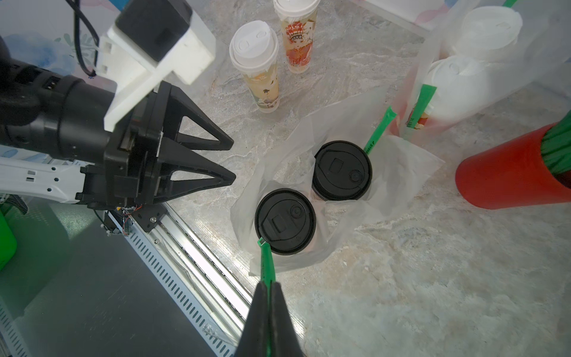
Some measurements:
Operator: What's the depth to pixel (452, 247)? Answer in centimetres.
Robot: 40.1
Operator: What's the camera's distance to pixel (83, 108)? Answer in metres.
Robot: 0.144
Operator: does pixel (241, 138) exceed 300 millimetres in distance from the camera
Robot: yes
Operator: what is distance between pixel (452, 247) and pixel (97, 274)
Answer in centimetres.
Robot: 80.7
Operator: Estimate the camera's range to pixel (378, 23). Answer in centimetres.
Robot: 52.5
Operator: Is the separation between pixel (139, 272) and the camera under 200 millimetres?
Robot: no
